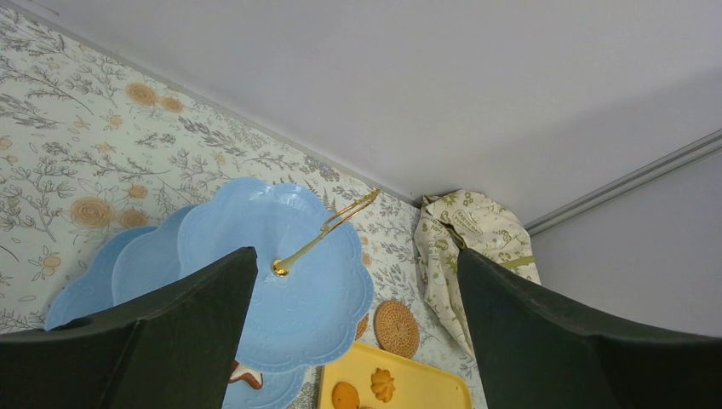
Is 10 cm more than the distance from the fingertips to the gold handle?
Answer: no
